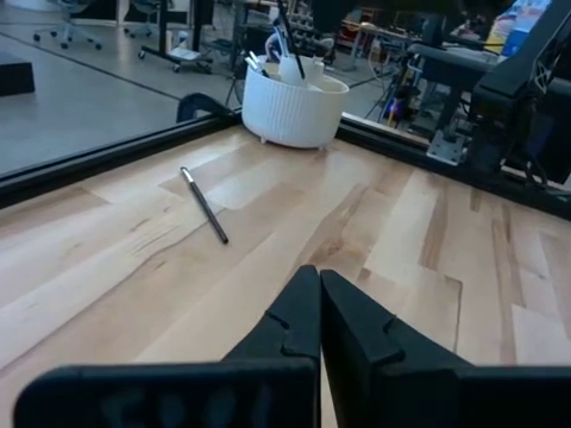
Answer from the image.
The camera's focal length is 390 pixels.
Query: Would you say the table at pixel (439, 238) or the spot at pixel (13, 153) is farther from the camera?
Result: the spot at pixel (13, 153)
Query: Is the spot at pixel (64, 307) in excess of 500 mm from the lens? Reply YES or NO.
Result: NO
Query: From this vantage point, how far off is the spot at pixel (524, 290)? No need to be exact.
Result: 364 mm
